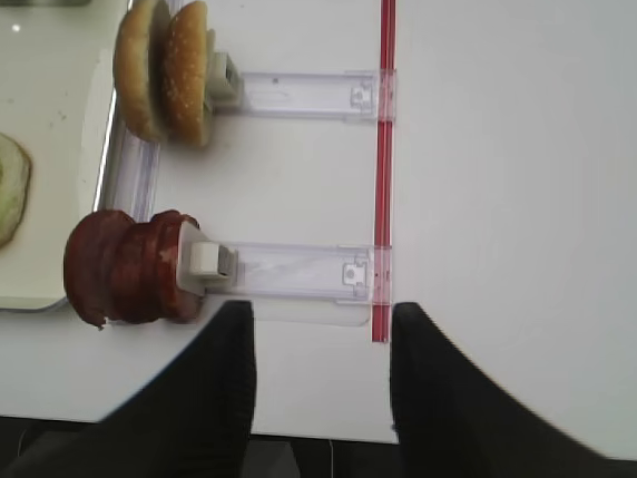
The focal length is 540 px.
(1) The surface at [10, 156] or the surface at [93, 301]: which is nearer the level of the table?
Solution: The surface at [10, 156].
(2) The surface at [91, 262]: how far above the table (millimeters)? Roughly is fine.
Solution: About 56 mm.
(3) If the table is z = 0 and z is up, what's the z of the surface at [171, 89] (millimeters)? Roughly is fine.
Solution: About 66 mm.
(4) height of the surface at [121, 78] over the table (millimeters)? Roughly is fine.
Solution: About 83 mm.
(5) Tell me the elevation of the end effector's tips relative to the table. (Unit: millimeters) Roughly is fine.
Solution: About 227 mm.
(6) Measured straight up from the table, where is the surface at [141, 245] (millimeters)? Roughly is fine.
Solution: About 56 mm.
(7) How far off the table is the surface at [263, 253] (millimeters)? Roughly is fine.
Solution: About 0 mm.
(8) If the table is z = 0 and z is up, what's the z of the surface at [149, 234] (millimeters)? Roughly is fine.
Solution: About 55 mm.
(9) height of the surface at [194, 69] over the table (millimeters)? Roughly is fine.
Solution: About 80 mm.
